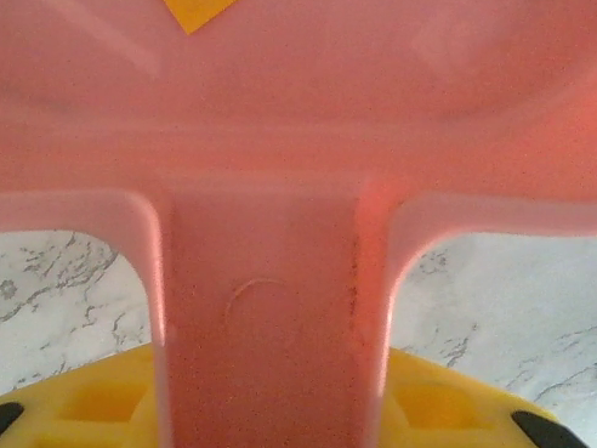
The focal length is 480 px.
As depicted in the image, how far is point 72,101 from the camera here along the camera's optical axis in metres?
0.08

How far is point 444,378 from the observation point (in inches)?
3.01

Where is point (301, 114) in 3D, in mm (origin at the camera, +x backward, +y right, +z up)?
(-81, 0, 19)

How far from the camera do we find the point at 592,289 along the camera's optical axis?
12.1 centimetres

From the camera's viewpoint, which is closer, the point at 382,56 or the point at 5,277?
the point at 382,56

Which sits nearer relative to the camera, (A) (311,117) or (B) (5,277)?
(A) (311,117)

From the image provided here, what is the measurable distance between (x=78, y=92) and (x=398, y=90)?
55 millimetres

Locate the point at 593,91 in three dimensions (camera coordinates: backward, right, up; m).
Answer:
(-0.073, 0.044, 0.020)

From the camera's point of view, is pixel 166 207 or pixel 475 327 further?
pixel 475 327

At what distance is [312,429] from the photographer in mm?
58

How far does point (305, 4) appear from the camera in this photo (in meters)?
0.08

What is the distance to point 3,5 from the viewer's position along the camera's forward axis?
0.07 metres

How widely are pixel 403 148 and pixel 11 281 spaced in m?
0.10

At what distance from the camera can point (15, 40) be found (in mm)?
75

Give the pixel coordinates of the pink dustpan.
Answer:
[265,164]

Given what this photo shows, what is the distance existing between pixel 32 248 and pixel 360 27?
8.5 cm

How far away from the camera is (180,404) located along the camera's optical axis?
0.06 meters

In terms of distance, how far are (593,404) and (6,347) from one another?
0.530ft
